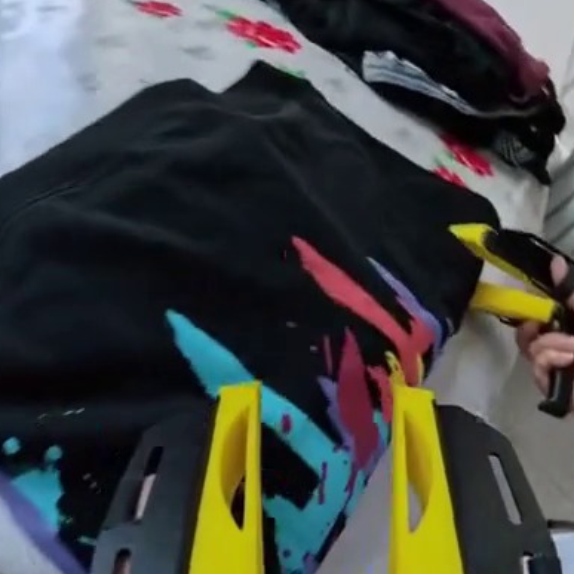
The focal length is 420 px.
**Which is the far one, the spot at column 331, row 42 or the spot at column 48, row 144?
A. the spot at column 331, row 42
B. the spot at column 48, row 144**
A

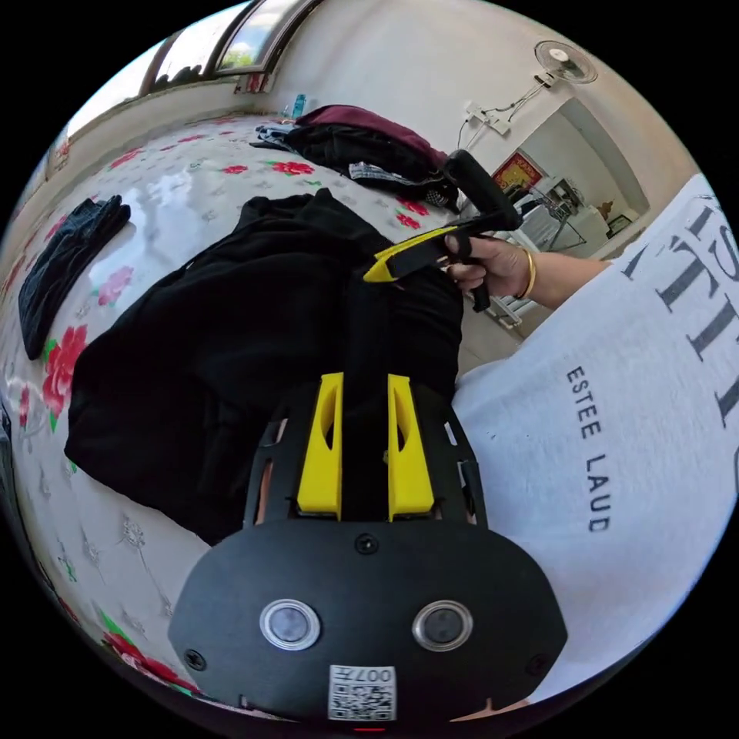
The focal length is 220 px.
**Which is the far one, the spot at column 226, row 223 or the spot at column 513, row 332?
A. the spot at column 226, row 223
B. the spot at column 513, row 332**
B

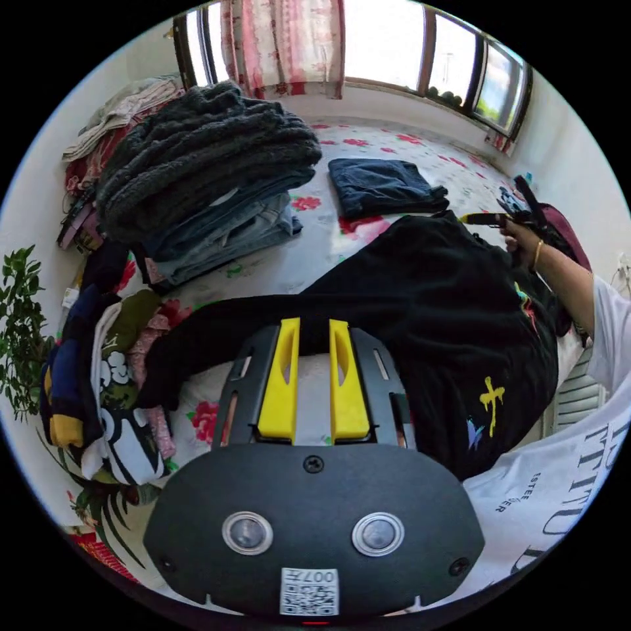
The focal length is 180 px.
**Which is the far one, the spot at column 357, row 200 or the spot at column 309, row 359?
A. the spot at column 309, row 359
B. the spot at column 357, row 200**
B

